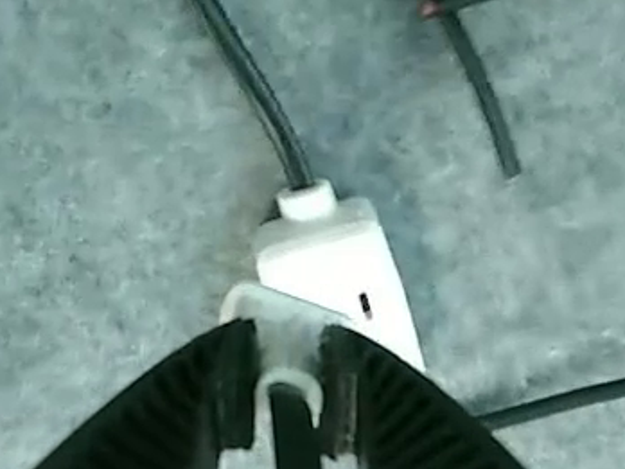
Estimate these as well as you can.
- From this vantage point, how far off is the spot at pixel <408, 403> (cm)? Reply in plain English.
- It's 10.9cm away.
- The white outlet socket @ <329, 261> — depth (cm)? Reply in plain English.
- Its depth is about 16.8cm.
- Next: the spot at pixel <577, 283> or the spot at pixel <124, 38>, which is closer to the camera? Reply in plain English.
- The spot at pixel <124, 38> is nearer the lens.
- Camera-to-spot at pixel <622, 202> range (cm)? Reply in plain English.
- It's roughly 18.8cm from the lens.
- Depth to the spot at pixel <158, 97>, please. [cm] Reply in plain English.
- The depth is 17.0cm.
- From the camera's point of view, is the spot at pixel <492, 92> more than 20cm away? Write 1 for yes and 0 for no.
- 0
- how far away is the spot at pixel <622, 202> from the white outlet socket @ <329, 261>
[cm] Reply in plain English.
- Looks like 7.4cm.
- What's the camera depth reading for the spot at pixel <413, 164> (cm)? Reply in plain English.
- Estimated at 18.1cm.
